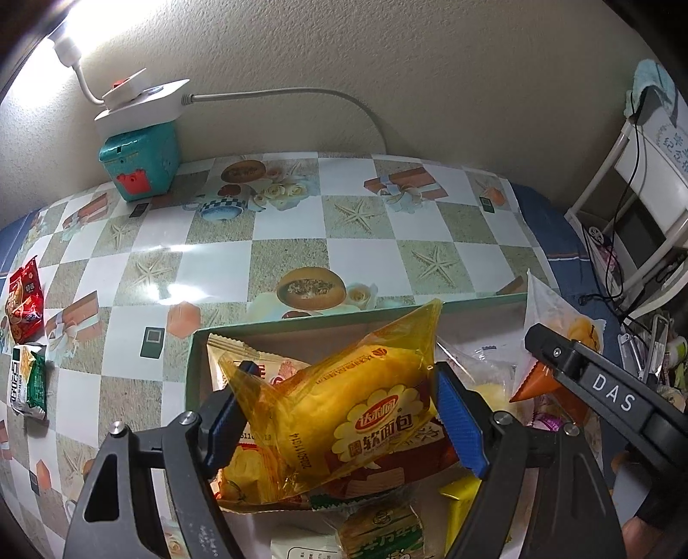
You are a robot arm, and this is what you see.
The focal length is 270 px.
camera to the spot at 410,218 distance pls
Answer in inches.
10.5
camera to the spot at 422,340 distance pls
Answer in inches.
4.4
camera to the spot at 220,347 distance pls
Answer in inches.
5.6
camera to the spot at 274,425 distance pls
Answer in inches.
3.3
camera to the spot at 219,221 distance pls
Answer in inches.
9.1
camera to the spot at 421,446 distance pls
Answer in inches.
4.2
